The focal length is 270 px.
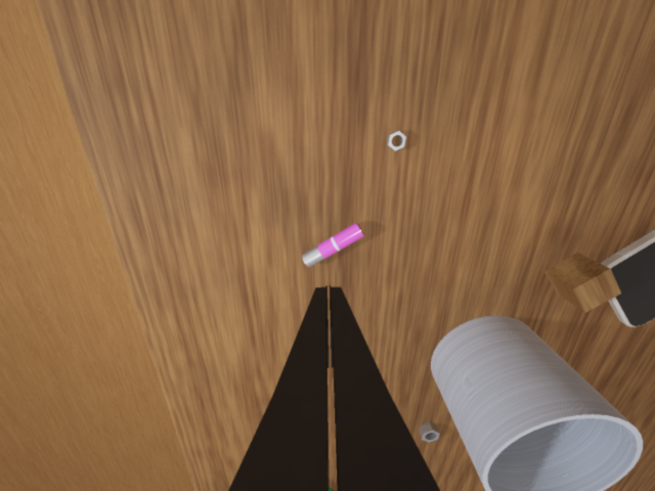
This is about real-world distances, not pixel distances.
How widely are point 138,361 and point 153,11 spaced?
1.482 metres

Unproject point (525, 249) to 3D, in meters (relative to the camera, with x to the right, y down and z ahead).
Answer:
(0.143, 0.003, 0.196)

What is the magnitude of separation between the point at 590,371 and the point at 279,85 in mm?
346

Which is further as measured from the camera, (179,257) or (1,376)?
(1,376)

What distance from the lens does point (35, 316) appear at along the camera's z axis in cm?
112.3

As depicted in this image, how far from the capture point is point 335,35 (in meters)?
0.144

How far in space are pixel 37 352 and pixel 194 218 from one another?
5.372 ft

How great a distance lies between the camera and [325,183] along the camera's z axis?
174 millimetres

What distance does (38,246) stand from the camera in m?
1.003

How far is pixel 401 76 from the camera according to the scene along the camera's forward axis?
0.498ft

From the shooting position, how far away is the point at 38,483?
156.8cm

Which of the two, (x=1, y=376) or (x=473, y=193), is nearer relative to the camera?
(x=473, y=193)

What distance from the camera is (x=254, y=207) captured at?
0.179m

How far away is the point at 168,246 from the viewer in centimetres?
18.8

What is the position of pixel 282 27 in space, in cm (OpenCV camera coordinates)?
(-2.3, -11.4, 14.2)

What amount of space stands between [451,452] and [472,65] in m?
0.350

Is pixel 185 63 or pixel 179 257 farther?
pixel 179 257
